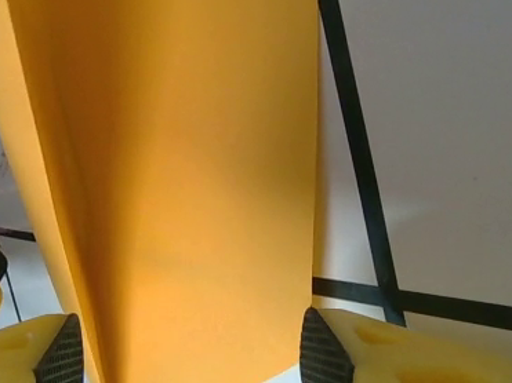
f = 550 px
how far forward along the gripper's pointing direction is the orange-yellow paper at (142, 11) relative to the finger tips
(in centimetres)
about 6 cm
left shift needed to align gripper with the orange-yellow paper?
yes
